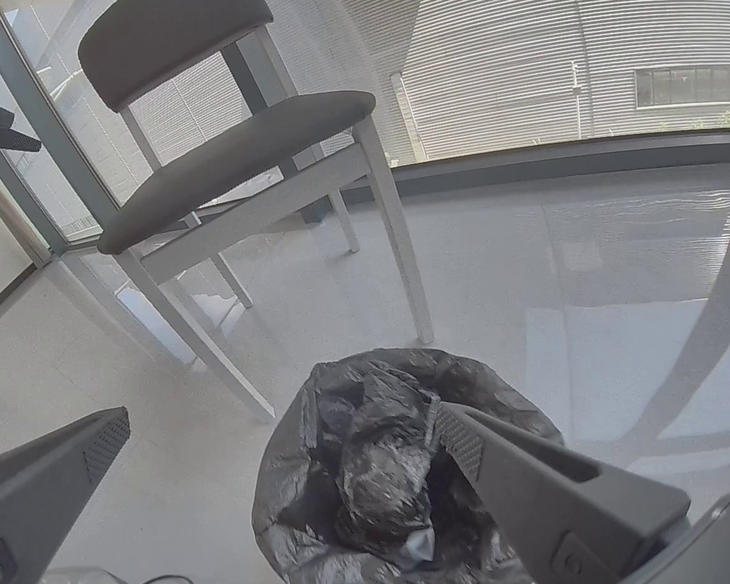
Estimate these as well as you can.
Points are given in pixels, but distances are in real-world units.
The distance from the point at (458, 334) to the point at (558, 407) is 8.3 inches.
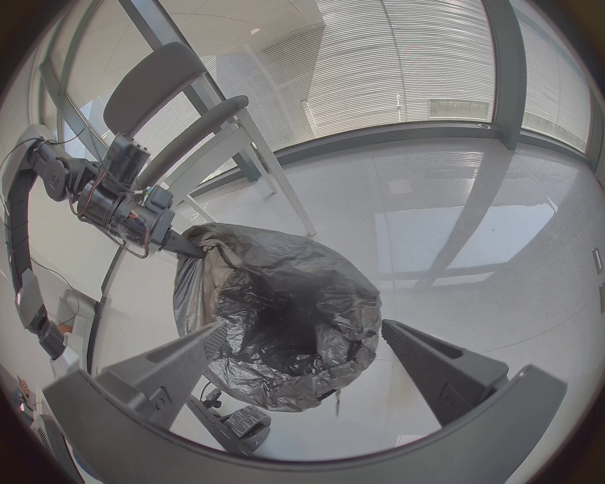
The distance from the point at (331, 160) to the point at (315, 214) is 13.9 inches.
